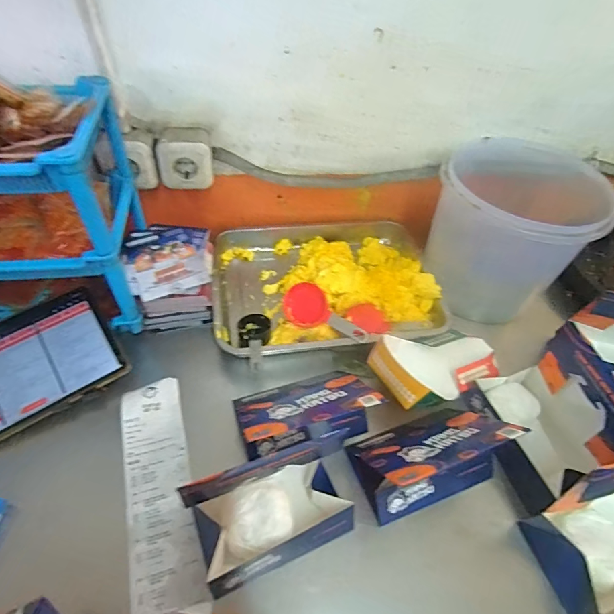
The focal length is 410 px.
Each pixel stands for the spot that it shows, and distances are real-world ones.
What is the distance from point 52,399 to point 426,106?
0.723 metres

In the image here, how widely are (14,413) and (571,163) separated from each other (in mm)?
924

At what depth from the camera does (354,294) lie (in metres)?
0.693

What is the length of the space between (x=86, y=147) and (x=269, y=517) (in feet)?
1.484

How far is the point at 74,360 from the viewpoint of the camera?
22.97 inches

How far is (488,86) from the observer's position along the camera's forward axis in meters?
0.652

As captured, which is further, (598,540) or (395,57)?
(395,57)

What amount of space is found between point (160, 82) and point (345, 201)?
36.8 cm

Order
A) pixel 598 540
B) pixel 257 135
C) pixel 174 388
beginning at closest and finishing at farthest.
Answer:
1. pixel 598 540
2. pixel 174 388
3. pixel 257 135

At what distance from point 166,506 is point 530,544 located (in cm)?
45.0

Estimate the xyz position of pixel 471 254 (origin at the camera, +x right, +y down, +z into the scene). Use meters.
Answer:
(0.267, -0.085, 0.658)

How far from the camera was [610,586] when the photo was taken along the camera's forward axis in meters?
0.436

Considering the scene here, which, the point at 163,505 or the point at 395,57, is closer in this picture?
the point at 163,505

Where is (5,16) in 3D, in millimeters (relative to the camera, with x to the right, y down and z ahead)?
(-459, -443, 618)

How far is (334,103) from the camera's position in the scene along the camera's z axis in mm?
646

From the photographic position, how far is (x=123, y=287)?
22.81 inches

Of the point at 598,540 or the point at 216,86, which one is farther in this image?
the point at 216,86

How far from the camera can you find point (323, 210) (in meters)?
0.796

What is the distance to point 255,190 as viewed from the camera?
0.758 m

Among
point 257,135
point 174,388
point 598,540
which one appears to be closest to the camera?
point 598,540

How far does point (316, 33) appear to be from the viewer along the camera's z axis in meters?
0.569

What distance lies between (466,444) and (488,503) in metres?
0.122

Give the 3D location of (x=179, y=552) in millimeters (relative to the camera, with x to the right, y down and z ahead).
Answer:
(-145, 281, 464)
